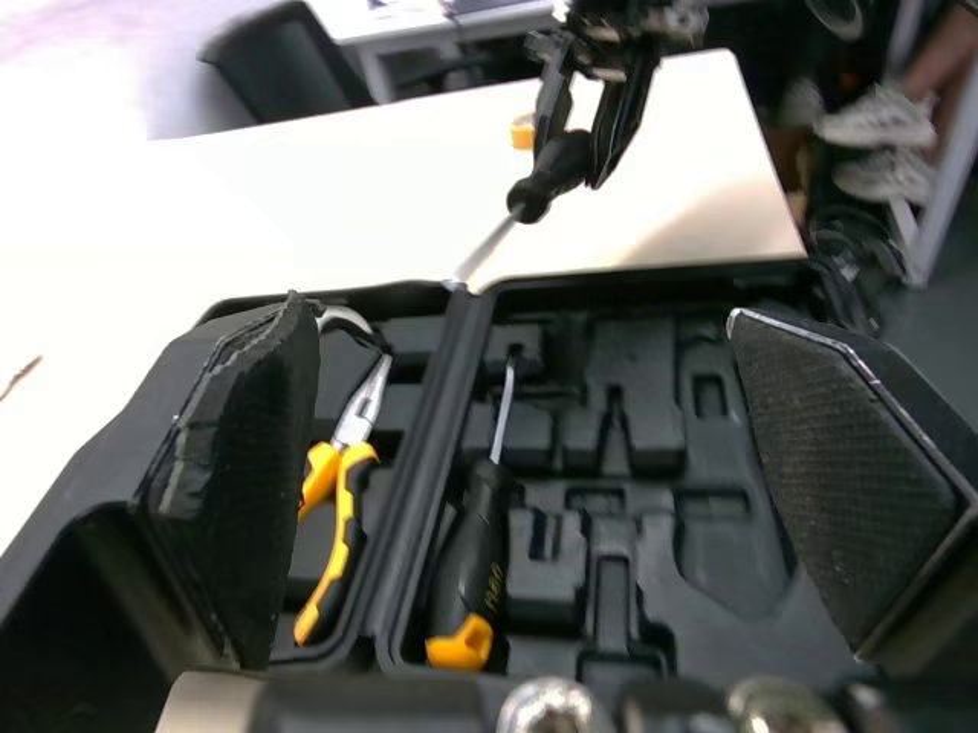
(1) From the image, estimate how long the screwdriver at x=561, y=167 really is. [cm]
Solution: approximately 5.5 centimeters
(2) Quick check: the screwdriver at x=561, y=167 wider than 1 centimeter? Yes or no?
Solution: yes
